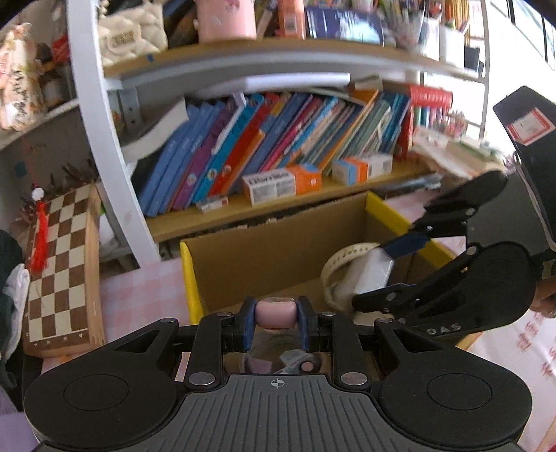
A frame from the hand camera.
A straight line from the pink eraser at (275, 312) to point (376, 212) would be 23.8 cm long.
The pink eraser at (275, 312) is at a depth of 11.5 cm.
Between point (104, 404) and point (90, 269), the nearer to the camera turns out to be point (104, 404).
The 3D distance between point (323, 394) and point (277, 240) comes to 24.9 cm.
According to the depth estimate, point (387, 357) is 7.3 cm from the camera.
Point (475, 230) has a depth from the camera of 13.0 cm.
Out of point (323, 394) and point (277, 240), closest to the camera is point (323, 394).
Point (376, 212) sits 30.7 cm from the camera.
